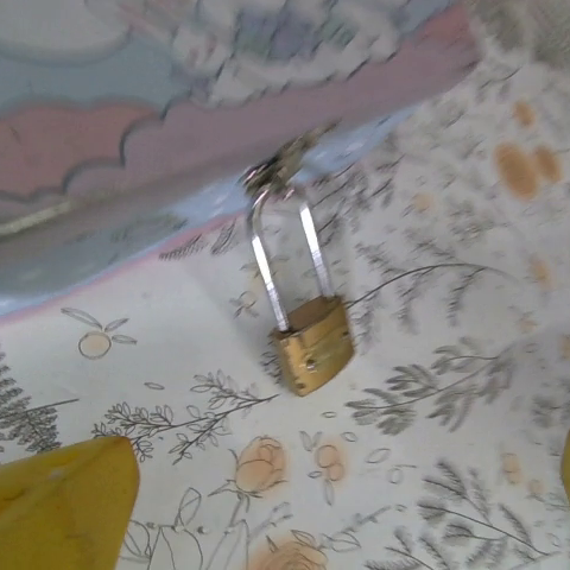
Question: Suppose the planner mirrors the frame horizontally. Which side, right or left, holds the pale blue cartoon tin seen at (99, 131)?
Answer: Right

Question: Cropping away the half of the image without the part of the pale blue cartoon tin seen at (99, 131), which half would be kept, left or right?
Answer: Left

